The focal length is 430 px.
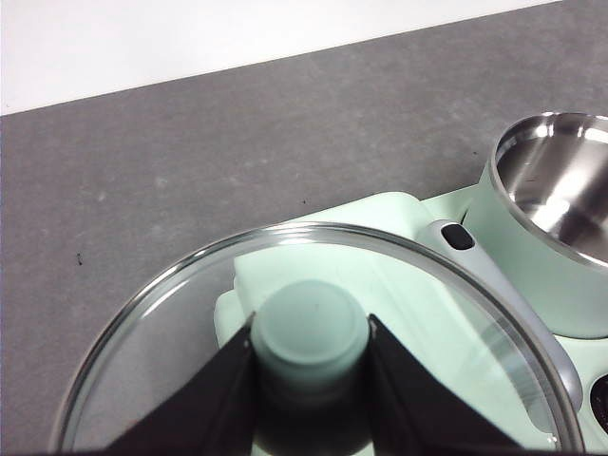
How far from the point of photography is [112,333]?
0.148 meters

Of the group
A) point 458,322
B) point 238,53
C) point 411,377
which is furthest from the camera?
point 238,53

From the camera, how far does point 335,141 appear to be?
53.9 centimetres

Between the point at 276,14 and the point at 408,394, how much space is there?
24.44 inches

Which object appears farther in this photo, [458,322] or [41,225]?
[41,225]

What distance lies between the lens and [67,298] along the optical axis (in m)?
0.395

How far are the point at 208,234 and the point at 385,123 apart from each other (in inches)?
10.80

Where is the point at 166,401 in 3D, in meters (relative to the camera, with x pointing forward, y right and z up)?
(0.080, -0.027, -0.032)

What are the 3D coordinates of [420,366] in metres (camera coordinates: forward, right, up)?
(0.090, 0.023, -0.029)

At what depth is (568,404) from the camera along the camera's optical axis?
0.134 m

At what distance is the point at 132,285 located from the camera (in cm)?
40.5

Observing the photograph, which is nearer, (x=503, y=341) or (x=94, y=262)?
(x=503, y=341)

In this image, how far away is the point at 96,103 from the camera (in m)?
0.581

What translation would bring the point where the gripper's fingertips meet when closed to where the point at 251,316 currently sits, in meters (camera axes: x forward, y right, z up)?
(0.006, -0.019, 0.003)

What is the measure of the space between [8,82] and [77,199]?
20.0 centimetres

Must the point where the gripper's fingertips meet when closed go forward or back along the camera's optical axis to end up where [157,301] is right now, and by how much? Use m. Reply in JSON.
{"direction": "forward", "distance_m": 0.034}

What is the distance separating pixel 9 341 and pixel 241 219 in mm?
229

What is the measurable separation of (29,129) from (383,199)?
0.465 meters

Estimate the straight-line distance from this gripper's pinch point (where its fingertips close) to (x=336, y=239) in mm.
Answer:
65

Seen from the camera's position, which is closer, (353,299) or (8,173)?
(353,299)

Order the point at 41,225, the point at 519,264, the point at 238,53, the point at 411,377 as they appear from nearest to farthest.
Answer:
the point at 411,377, the point at 519,264, the point at 41,225, the point at 238,53

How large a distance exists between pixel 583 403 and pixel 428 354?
0.166 metres

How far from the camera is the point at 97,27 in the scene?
524mm

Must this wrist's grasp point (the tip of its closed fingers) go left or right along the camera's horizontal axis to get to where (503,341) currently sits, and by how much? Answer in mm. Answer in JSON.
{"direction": "right", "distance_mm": 69}

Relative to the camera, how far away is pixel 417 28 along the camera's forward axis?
2.351ft

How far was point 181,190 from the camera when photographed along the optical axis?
48.3 centimetres

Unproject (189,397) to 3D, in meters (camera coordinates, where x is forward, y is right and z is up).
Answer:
(0.081, -0.023, -0.031)
